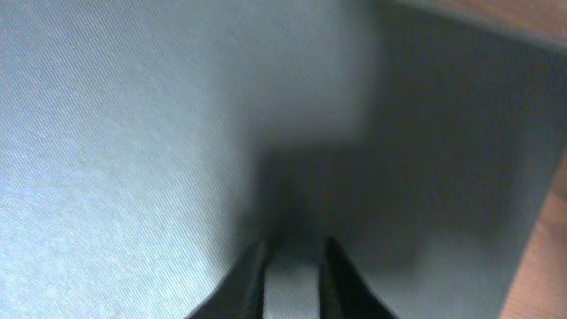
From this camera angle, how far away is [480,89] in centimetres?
11.3

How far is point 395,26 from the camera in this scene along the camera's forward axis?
0.106m

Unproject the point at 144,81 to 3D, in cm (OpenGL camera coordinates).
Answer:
(-4.8, 2.7, -10.0)

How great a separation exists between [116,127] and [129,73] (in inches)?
0.76

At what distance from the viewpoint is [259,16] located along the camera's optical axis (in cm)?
10.1

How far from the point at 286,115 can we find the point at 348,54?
0.032 m

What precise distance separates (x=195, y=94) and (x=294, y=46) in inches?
1.56

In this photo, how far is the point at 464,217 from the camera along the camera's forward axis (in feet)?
0.392

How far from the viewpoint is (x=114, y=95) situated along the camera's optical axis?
100mm

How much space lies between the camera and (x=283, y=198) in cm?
11.0

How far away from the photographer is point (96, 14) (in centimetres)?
9.5

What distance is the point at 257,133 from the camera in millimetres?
107

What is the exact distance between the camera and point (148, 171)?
0.104 m

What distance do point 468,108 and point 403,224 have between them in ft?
0.174

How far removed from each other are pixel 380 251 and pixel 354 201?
0.024 metres

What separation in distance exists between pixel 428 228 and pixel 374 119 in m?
0.051

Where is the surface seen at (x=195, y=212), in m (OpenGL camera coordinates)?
(-0.032, -0.020, -0.107)

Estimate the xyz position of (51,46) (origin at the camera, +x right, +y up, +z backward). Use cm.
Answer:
(-7.7, 3.8, -9.6)
